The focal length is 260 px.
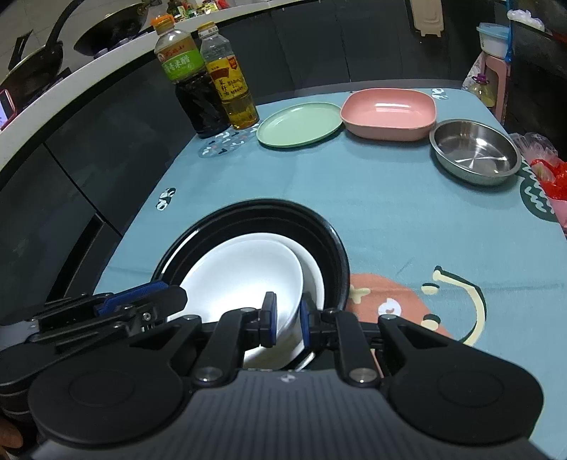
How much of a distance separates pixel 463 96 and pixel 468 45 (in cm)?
134.6

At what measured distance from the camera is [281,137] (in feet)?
1.277

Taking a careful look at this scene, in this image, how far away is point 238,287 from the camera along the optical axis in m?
0.182

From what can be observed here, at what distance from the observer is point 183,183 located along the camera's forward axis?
1.312 ft

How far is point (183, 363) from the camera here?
0.068 meters

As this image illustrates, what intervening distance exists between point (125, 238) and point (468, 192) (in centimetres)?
46.5

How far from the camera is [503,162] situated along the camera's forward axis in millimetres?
235

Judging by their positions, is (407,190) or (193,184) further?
(193,184)

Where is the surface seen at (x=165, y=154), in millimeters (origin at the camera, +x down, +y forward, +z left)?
(-203, 594, 302)

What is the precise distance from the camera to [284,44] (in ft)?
4.425

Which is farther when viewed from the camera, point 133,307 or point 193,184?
point 193,184

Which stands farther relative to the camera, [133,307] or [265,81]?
[265,81]

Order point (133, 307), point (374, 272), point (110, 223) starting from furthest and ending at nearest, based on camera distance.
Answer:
point (110, 223) → point (374, 272) → point (133, 307)

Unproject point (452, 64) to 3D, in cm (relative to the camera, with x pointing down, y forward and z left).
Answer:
(-107.1, 114.1, -104.7)

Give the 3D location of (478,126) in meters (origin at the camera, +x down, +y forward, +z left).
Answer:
(-0.145, 0.260, -0.259)

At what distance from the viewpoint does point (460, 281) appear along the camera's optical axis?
18.0 cm

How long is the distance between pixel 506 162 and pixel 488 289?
7.29 inches

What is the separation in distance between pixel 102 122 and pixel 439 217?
587 millimetres

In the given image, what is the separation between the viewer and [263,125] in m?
0.420

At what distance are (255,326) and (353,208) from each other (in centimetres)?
19.5

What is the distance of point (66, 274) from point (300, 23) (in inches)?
66.33

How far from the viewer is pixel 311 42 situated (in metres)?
1.312

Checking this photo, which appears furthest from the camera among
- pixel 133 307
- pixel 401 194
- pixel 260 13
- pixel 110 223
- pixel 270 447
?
pixel 260 13
